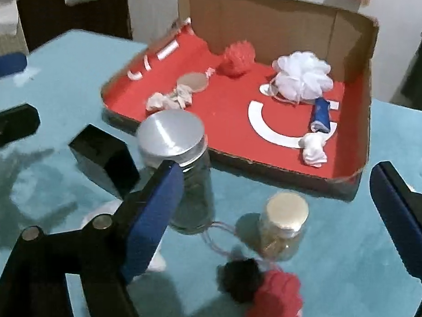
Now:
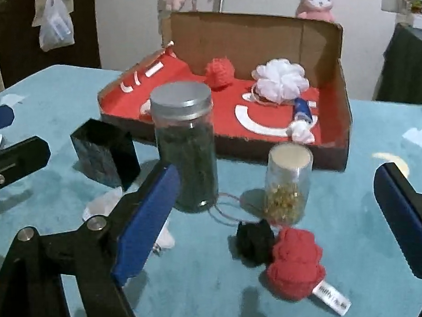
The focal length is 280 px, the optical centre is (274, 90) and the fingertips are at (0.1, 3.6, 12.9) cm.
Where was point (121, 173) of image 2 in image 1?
[118, 186]
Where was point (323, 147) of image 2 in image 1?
[333, 182]
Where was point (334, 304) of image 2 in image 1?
out of view
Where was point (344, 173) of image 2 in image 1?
[350, 205]
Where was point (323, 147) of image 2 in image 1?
[334, 182]
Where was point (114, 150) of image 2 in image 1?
[112, 160]
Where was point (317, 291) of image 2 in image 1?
out of view
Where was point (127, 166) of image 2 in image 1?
[126, 174]
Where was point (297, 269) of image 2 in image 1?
[275, 314]
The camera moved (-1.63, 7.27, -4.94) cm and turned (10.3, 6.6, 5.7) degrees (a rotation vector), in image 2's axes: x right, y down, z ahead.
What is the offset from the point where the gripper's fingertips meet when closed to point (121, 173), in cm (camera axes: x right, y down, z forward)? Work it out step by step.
Same point in image 1: (118, 186)
Lens distortion: too large to triangulate
Estimated depth ~ 25.8 cm
Right of the camera ~ -16.4 cm
Down from the camera ~ 9.0 cm
From the fingertips = (right, down, depth) - fingertips = (-16.4, 9.0, 25.8) - (0.1, 3.6, 12.9) = (-16.5, 5.4, 12.9) cm
Between the fingers? no
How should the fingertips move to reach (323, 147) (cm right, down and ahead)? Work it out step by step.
Same point in image 1: (333, 182)
Lens distortion: small
Corrected for the turn = (333, 182) rotated by (-10.3, -6.6, -5.7) degrees = (315, 234)
Disparity in y = 234 - 147 = 87 px
Pixels from centre = 234 - 90 = 144 px
Depth = (focal length * move down - pixels from centre * move ahead) / disparity = (280 * 7.27 - 144 * (-4.94)) / 87 = (2035.6 - (-711.36)) / 87 = 2746.96 / 87 = 31.6 cm
Right of the camera ~ 5.7 cm
Down from the camera ~ 6.6 cm
From the fingertips = (right, down, depth) - fingertips = (5.7, 6.6, 31.6) - (0.1, 3.6, 12.9) = (5.6, 3.0, 18.7) cm
Between the fingers? no
